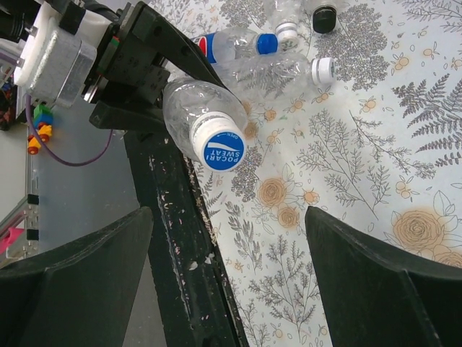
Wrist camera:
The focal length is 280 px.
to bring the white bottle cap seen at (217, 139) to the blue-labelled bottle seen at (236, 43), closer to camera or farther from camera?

farther

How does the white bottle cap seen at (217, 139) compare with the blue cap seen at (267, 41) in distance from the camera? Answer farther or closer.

closer

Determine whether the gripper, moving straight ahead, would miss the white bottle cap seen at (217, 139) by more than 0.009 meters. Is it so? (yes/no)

yes

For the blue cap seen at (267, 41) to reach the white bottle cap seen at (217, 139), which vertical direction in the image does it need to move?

down

